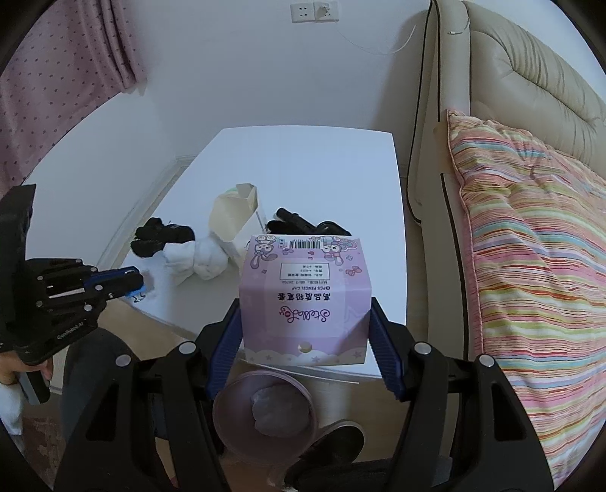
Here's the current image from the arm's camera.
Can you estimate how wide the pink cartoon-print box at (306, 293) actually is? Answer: 6.2 cm
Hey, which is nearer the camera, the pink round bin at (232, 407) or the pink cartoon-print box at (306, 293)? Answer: the pink cartoon-print box
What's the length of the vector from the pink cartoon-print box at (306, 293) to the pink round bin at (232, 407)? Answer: 50.1 cm
